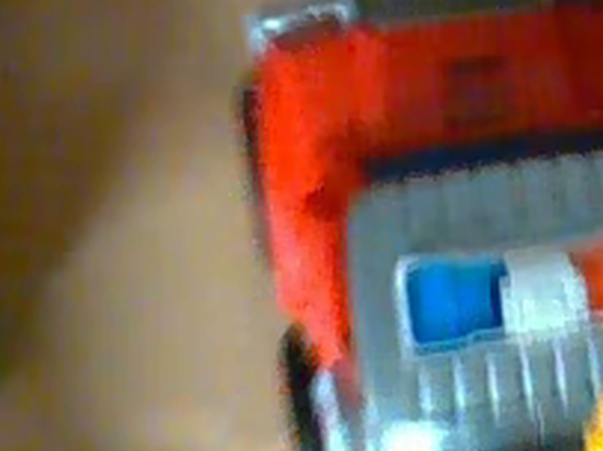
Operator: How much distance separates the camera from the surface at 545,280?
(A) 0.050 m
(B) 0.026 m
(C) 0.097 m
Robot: (C)
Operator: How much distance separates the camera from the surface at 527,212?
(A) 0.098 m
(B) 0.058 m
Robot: (A)
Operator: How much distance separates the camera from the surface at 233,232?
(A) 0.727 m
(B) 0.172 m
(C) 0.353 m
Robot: (B)
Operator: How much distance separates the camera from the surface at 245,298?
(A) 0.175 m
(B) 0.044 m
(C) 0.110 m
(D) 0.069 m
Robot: (A)
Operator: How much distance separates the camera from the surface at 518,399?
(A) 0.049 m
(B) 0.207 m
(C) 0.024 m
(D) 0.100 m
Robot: (D)
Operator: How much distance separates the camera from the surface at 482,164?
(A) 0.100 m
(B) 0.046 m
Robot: (A)
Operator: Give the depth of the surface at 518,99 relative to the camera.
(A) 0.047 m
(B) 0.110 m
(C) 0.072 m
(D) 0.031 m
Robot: (B)
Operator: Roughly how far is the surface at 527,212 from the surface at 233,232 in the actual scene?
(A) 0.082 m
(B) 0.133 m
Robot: (A)
